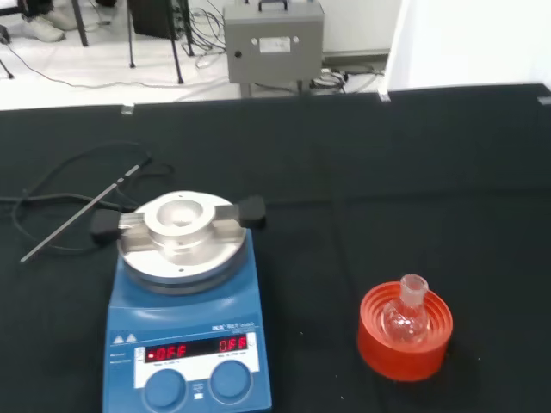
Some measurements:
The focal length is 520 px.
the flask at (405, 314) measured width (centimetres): 4.3
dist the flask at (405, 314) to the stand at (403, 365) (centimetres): 5.0
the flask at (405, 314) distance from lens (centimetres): 54.3
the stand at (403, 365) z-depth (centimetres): 53.2
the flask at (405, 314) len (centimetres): 7.2
